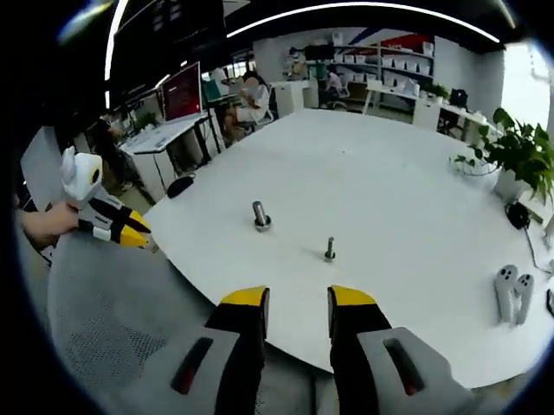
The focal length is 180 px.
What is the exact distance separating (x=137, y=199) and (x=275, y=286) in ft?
9.731

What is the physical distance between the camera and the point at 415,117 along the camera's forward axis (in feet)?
6.780

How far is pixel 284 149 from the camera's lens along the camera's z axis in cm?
68.5

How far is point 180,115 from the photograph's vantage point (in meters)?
0.678

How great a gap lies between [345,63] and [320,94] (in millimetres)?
1738

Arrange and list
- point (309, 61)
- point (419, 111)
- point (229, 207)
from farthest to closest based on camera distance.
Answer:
point (309, 61)
point (419, 111)
point (229, 207)

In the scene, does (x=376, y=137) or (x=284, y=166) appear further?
(x=376, y=137)

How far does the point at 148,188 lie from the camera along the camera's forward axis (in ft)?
5.762

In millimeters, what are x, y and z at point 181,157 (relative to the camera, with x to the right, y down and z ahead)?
(-1531, -701, 2192)

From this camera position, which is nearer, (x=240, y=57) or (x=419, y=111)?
(x=419, y=111)

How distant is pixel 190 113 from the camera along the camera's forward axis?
25.36 inches

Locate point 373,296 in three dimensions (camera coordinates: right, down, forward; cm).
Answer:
(13.8, 14.8, 25.4)

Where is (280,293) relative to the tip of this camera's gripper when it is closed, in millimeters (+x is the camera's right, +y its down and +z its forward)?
(-28, 90, 157)

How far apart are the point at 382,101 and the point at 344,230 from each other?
5310 millimetres

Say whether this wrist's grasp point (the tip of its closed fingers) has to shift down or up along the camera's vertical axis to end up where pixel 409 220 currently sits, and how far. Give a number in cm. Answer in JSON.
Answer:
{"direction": "up", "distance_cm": 2.6}

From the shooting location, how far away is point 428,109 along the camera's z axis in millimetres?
1837

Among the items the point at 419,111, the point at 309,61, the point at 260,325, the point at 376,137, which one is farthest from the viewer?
the point at 309,61

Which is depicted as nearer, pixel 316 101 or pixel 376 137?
pixel 376 137

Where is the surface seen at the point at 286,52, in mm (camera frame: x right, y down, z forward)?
(-107, -4366, 3773)

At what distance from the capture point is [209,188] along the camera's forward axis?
1.797 ft

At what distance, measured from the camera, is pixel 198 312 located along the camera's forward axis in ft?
0.902

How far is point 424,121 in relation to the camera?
1997 millimetres

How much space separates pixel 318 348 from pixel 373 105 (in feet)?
17.014

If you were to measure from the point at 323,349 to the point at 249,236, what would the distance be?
0.879 ft

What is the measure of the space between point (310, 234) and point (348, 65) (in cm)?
571.0

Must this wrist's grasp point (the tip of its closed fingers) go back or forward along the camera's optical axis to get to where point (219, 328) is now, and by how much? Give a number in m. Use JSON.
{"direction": "back", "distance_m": 0.064}

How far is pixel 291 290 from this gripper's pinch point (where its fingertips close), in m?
0.180
